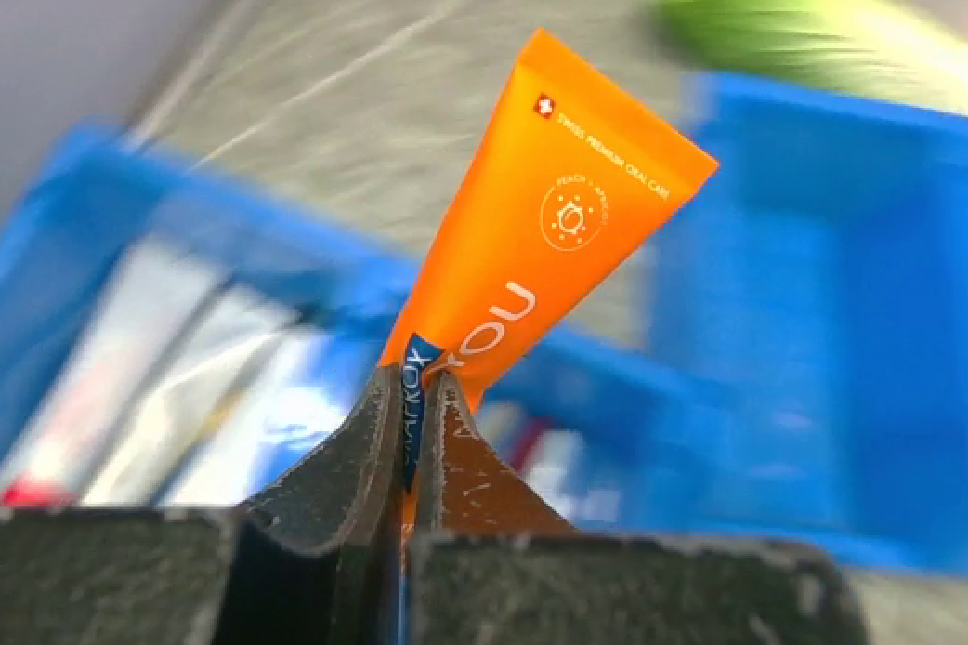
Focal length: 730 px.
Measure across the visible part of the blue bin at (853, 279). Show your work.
Actual size ≈ 24.1 cm
Edges: (850, 99), (850, 558)
Apparent size = 558 − 99 = 459 px
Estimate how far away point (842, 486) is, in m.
0.429
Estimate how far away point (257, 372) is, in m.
0.379
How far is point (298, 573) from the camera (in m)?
0.043
